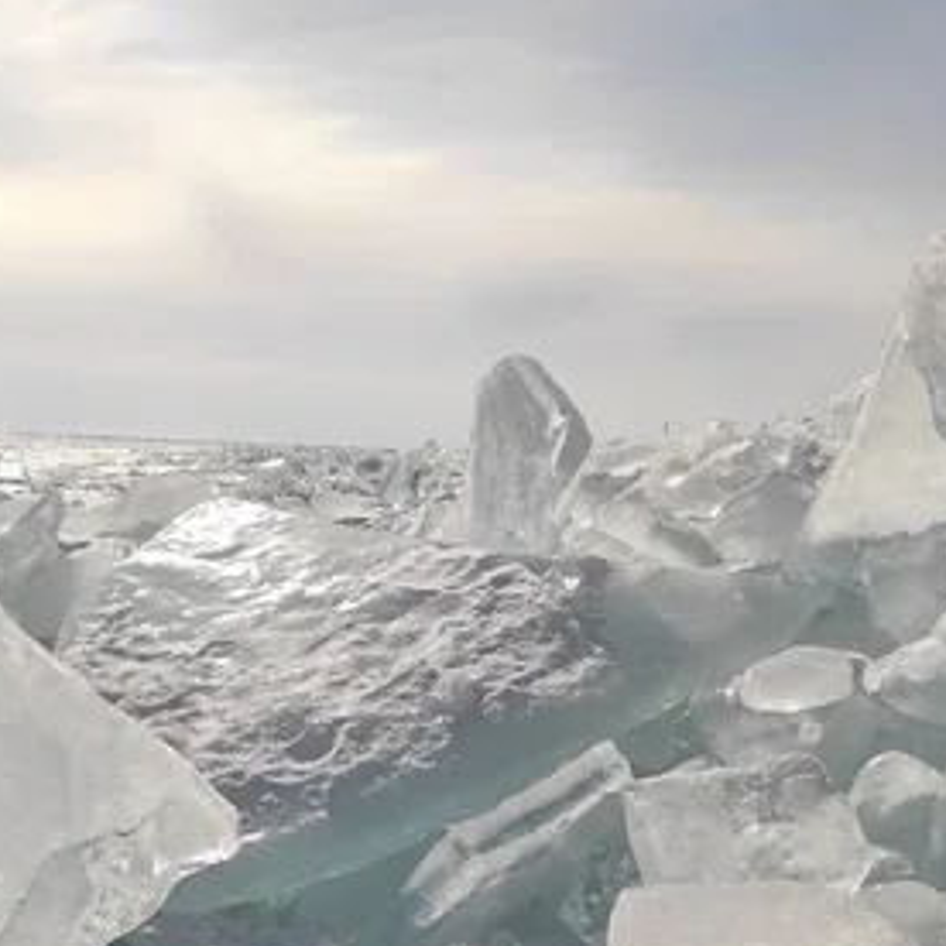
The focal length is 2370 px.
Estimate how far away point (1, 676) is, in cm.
282.3
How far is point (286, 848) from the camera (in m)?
3.38
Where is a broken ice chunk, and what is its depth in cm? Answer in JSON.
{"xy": [389, 673], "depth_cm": 367.3}
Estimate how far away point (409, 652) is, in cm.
371.1
